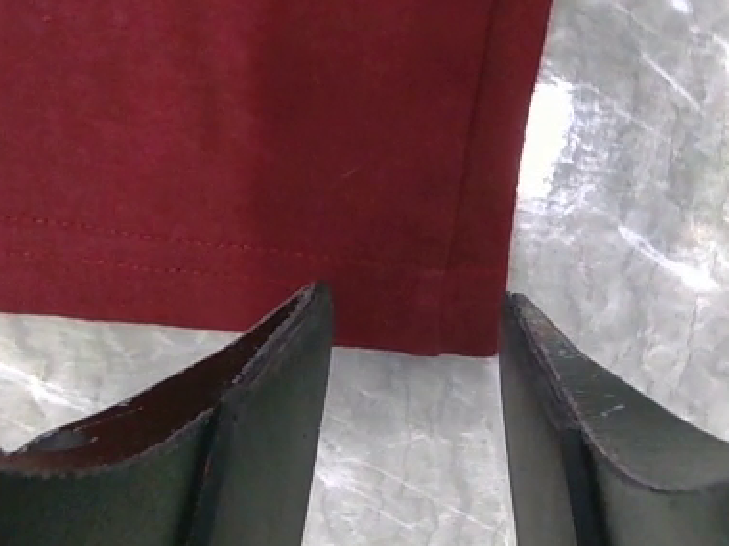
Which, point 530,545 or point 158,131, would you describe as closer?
point 530,545

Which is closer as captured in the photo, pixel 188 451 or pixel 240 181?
pixel 188 451

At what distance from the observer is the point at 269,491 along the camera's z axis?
0.104 m

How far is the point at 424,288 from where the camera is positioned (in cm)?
16.1

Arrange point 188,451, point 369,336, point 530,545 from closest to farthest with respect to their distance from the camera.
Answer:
point 188,451 < point 530,545 < point 369,336

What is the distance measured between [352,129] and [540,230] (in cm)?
4.5

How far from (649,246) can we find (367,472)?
0.085 metres

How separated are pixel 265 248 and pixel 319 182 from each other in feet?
0.060

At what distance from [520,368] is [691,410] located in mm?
88

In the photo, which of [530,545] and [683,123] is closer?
[530,545]

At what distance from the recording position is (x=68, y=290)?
6.41 inches

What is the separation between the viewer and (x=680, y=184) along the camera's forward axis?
0.150 m

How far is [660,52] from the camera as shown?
0.454ft

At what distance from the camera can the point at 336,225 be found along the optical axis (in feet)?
0.512

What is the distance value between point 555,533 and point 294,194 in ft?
0.310

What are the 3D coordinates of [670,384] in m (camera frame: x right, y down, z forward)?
(0.072, 0.026, 0.172)

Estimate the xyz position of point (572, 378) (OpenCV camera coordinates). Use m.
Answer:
(0.027, 0.014, 0.096)

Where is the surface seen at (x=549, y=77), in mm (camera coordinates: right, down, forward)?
(36, -38, 141)

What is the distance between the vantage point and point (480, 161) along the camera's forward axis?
0.149m

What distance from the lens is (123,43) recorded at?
0.462 ft

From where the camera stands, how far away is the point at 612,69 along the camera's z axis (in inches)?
5.52

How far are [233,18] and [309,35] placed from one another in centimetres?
1.4

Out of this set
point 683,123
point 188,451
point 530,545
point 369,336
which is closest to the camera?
point 188,451
